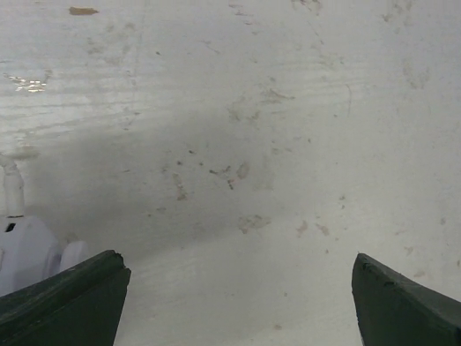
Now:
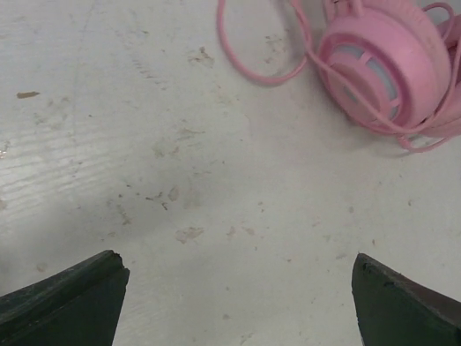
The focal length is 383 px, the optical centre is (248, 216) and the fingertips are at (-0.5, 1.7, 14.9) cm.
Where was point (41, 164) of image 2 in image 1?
[88, 107]
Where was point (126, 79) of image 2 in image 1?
[210, 12]
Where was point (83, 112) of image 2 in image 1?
[150, 47]
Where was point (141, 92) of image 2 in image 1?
[226, 32]
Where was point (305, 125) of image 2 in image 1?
[413, 109]
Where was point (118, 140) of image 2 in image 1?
[188, 92]
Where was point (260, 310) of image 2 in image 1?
[317, 324]
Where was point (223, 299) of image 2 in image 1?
[278, 306]
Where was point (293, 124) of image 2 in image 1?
[399, 106]
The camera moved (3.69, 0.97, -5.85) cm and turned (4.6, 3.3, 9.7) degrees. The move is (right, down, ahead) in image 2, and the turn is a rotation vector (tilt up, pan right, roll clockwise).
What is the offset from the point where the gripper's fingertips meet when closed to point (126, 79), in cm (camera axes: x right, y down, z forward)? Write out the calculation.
Match in image 1: (210, 12)
Lens distortion: small
Without the rotation = (210, 12) rotated by (-4.6, -3.3, -9.7) degrees = (159, 59)
Parallax in x = 159 - 126 = 33 px
Pixels from centre = 159 - 248 = -89 px
Depth = (focal length × move right - pixels from centre × move ahead) / parallax = (383 × 3.69 - (-89) × (-5.85)) / 33 = (1413.27 - 520.65) / 33 = 892.62 / 33 = 27.0 cm
Right of the camera = (x - centre x) × depth / focal length = (126 - 248) × 27.0 / 383 = -8.6 cm
Down from the camera = (y - centre y) × depth / focal length = (79 - 216) × 27.0 / 383 = -9.7 cm
From the fingertips = (right, down, depth) - fingertips = (-8.6, -9.7, 27.0) - (-0.5, 1.7, 14.9) = (-8.1, -11.4, 12.1) cm
If I closed now, would that point be between the fingertips? no
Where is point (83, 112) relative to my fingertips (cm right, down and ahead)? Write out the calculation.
Match in image 1: (150, 47)
Lens distortion: small
Without the rotation = (150, 47) rotated by (-4.6, -3.3, -9.7) degrees = (105, 100)
Parallax in x = 105 - 83 = 22 px
Pixels from centre = 105 - 248 = -143 px
Depth = (focal length × move right - pixels from centre × move ahead) / parallax = (383 × 3.69 - (-143) × (-5.85)) / 22 = (1413.27 - 836.55) / 22 = 576.72 / 22 = 26.2 cm
Right of the camera = (x - centre x) × depth / focal length = (83 - 248) × 26.2 / 383 = -11.3 cm
Down from the camera = (y - centre y) × depth / focal length = (112 - 216) × 26.2 / 383 = -7.1 cm
From the fingertips = (right, down, depth) - fingertips = (-11.3, -7.1, 26.2) - (-0.5, 1.7, 14.9) = (-10.8, -8.8, 11.3) cm
If I closed now, would that point be between the fingertips? no
